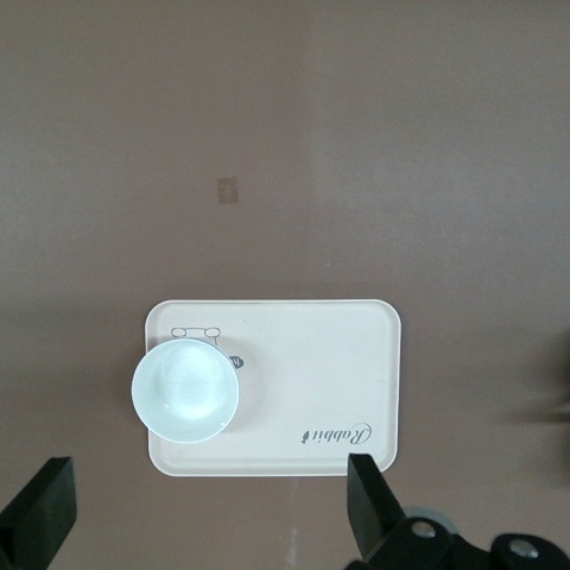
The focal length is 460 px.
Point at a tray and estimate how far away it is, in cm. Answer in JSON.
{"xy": [316, 362], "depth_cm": 56.2}
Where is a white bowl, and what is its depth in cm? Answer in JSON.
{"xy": [184, 391], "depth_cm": 55.1}
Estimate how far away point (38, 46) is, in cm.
53.0
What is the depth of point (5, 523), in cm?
11.4
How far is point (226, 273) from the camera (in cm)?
55.4
